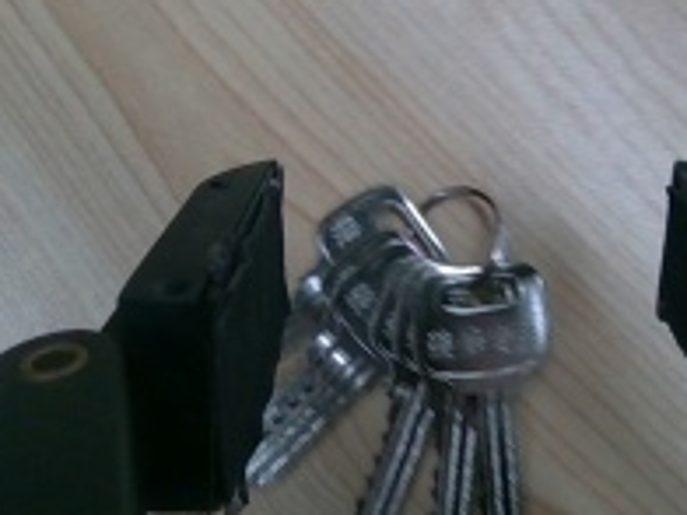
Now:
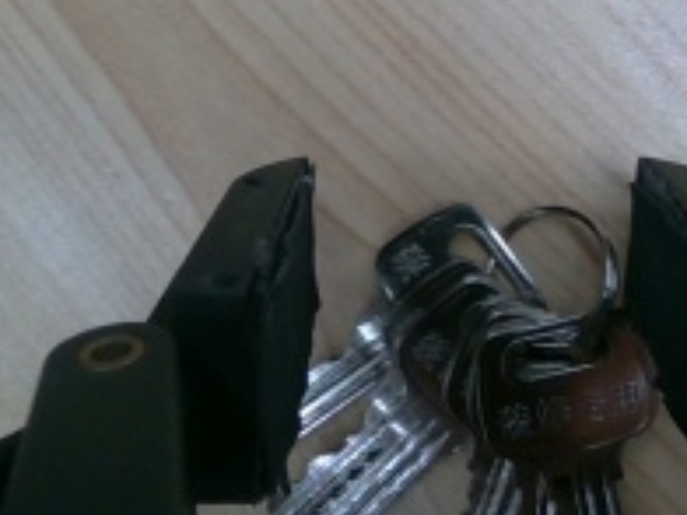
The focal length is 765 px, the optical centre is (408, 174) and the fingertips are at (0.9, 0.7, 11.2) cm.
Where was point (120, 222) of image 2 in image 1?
[103, 199]
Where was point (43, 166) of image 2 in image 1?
[38, 152]
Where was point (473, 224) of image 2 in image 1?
[395, 200]
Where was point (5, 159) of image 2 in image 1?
[4, 145]
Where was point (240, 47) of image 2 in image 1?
[212, 59]
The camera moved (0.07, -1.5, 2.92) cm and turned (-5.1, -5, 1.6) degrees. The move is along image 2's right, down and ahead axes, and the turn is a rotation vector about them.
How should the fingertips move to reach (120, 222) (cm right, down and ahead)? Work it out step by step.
In image 1: (103, 199)
Lens distortion: small
With the camera's turn undone = (103, 199) rotated by (5.1, 5, -1.6) degrees = (178, 138)
Parallax in y = 138 - 222 = -84 px
Pixels from centre = 138 - 174 = -36 px
Depth = (focal length × move down - pixels from centre × move ahead) / parallax = (765 × (-1.5) - (-36) × 2.92) / (-84) = (-1147.5 - (-105.12)) / (-84) = -1042.38 / (-84) = 12.4 cm
Right of the camera = (x - centre x) × depth / focal length = (120 - 408) × 12.4 / 765 = -4.7 cm
Down from the camera = (y - centre y) × depth / focal length = (222 - 174) × 12.4 / 765 = 0.8 cm
Offset = (right, down, depth) - fingertips = (-4.7, 0.8, 12.4) - (0.9, 0.7, 11.2) = (-5.6, 0.1, 1.2) cm
Between the fingers? no
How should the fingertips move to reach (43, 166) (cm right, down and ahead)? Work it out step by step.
In image 1: (38, 152)
Lens distortion: small
With the camera's turn undone = (38, 152) rotated by (5.1, 5, -1.6) degrees = (114, 95)
Parallax in x = 114 - 43 = 71 px
Pixels from centre = 114 - 408 = -294 px
Depth = (focal length × move right - pixels from centre × move ahead) / parallax = (765 × 0.07 - (-294) × 2.92) / 71 = (53.55 - (-858.48)) / 71 = 912.03 / 71 = 12.8 cm
Right of the camera = (x - centre x) × depth / focal length = (43 - 408) × 12.8 / 765 = -6.1 cm
Down from the camera = (y - centre y) × depth / focal length = (166 - 174) × 12.8 / 765 = -0.1 cm
Offset = (right, down, depth) - fingertips = (-6.1, -0.1, 12.8) - (0.9, 0.7, 11.2) = (-7.0, -0.8, 1.6) cm
Between the fingers? no
